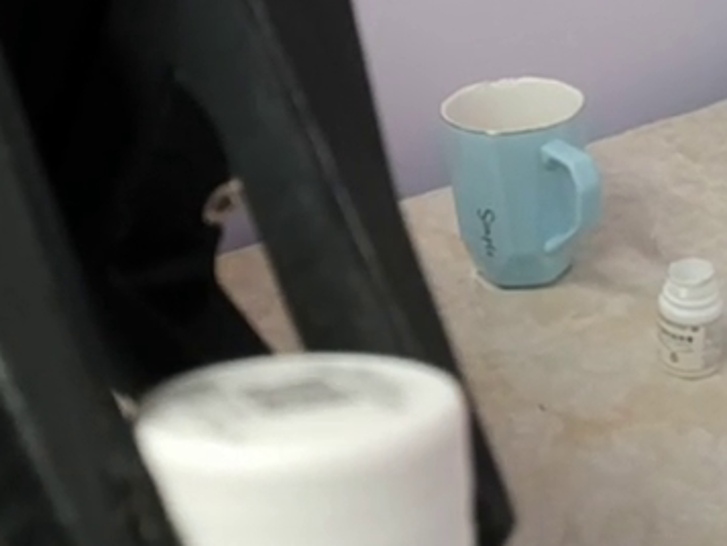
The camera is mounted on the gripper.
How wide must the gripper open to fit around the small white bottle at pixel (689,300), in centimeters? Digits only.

3.1

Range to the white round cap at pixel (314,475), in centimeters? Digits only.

6.4

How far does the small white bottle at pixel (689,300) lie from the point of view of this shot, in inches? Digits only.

19.8

